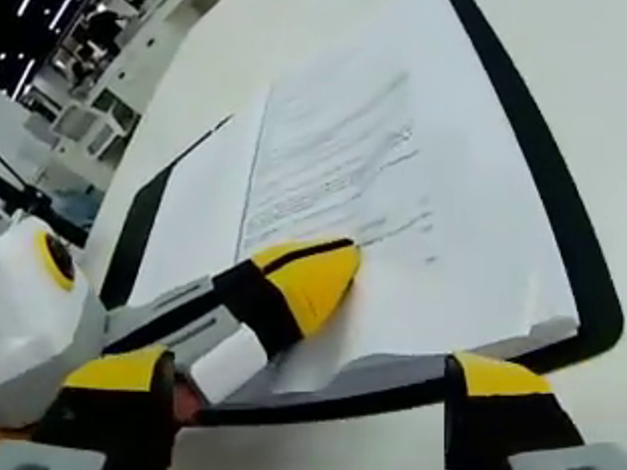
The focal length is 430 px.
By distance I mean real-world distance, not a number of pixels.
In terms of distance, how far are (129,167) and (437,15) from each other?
1.942 feet

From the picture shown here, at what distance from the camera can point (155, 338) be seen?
18.2 centimetres

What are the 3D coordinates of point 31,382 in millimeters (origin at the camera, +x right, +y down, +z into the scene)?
(-98, 56, 120)

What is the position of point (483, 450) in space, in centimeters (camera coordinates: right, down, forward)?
(3.3, 4.4, 7.2)

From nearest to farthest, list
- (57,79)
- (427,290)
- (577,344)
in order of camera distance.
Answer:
(577,344) → (427,290) → (57,79)

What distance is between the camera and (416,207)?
0.614 feet

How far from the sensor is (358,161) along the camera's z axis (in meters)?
0.233

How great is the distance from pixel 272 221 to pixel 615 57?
21.8cm

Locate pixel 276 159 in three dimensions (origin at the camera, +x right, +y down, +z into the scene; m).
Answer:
(-0.027, -0.054, 0.300)

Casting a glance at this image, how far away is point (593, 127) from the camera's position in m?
0.150

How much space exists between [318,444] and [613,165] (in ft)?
0.556

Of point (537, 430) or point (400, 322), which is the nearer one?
point (537, 430)

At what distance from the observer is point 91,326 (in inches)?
6.26

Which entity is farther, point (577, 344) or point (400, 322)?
point (400, 322)

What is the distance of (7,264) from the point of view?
0.123m

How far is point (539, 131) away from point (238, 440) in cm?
21.2

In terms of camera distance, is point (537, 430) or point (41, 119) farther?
point (41, 119)

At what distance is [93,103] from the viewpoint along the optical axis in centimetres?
292.5

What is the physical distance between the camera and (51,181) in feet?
12.263

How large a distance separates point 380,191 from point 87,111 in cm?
335.4

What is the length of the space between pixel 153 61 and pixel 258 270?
2697 mm

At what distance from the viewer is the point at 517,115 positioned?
0.587ft

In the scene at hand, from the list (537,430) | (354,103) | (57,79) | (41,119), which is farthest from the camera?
(57,79)
